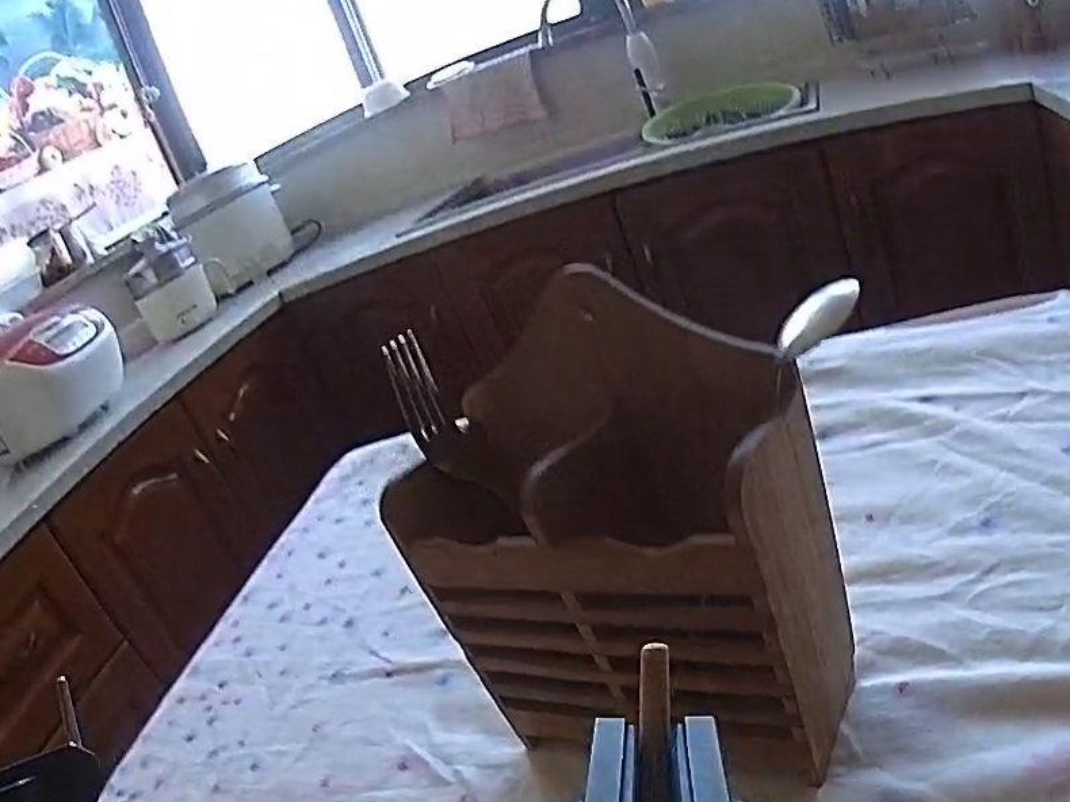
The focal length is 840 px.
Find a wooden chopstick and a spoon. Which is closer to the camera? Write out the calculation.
Wooden chopstick: pixel (654, 682), depth: about 13.6 cm
Spoon: pixel (824, 316), depth: about 25.1 cm
Compare the depths: 13.6 < 25.1
Closer to the camera: wooden chopstick
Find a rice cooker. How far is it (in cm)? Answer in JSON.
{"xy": [38, 384], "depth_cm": 105.7}
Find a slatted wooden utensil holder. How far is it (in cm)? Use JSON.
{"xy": [627, 587], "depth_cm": 27.1}
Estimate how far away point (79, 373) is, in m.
1.121
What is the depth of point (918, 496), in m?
0.419
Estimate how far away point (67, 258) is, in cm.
153.9
